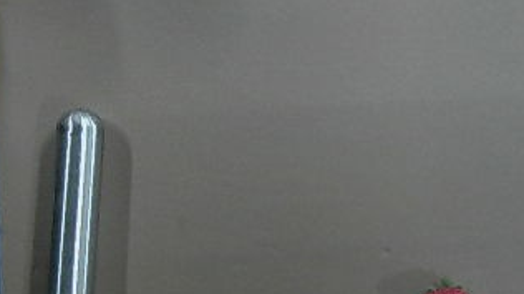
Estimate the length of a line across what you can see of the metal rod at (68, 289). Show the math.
Physical span ≈ 2.0 cm
Endpoints: (48, 288), (89, 291)
Apparent span = sqrt((89 - 48)^2 + (291 - 288)^2) = 41 px
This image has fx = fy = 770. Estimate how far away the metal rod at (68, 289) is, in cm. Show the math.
Depth = focal length * physical span / apparent span = 770 * 2.0 / 41 = 37.6 cm
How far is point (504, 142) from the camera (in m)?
0.402
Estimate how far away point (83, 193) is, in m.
0.382
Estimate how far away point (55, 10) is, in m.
0.401
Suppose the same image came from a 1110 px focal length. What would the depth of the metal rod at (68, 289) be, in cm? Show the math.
Depth = focal length * physical span / apparent span = 1110 * 2.0 / 41 = 54.1 cm
